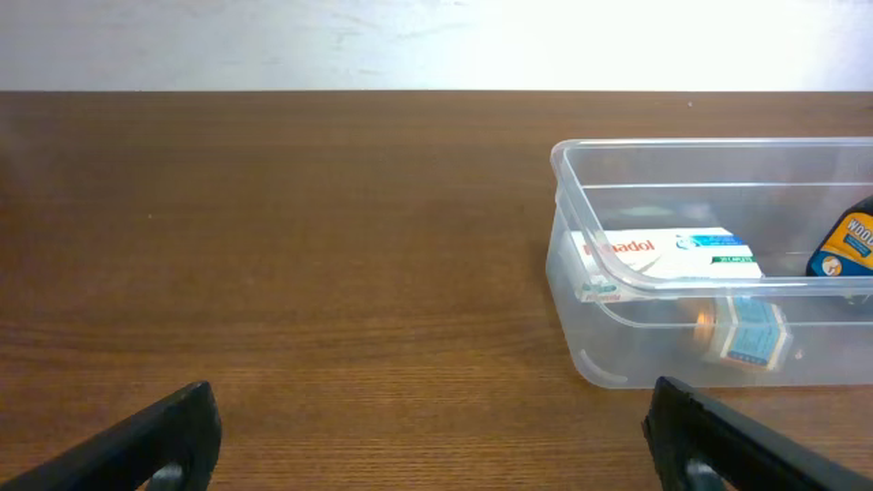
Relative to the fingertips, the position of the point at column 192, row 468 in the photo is lower.
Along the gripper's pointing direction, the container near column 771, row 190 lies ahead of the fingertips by 8.9 inches.
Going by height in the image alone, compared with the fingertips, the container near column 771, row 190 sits higher.
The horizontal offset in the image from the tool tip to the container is 9.3 inches right.
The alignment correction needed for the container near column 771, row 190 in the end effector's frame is 9.3 inches right and 1.1 inches down.
